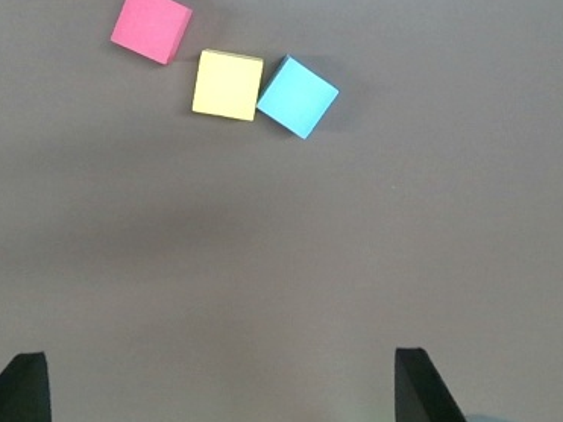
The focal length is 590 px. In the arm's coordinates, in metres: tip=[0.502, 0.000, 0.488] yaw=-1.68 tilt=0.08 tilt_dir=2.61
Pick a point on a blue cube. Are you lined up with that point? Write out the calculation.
Blue cube: pixel (296, 99)
Spot straight below the gripper: (261, 117)
Offset right in the image ≈ 0.036 m
Offset up in the image ≈ 0.025 m
Image right, in the arm's axes = (cos(yaw), sin(yaw)) = (cos(-1.68), sin(-1.68)) = (-0.109, -0.994)
Image up, in the arm's axes = (-sin(yaw), cos(yaw)) = (0.994, -0.109)
Move = offset right × image right + offset up × image up = 0.036 × (-0.109, -0.994) + 0.025 × (0.994, -0.109) = (0.021, -0.039) m
New position = tip + move = (0.502, 0.000) + (0.021, -0.039) = (0.523, -0.039) m
Distance to move = √(0.021² + (-0.039)²) = 0.044 m
Lined up (within 0.02 m)? 0.044 ≥ 0.02, so no
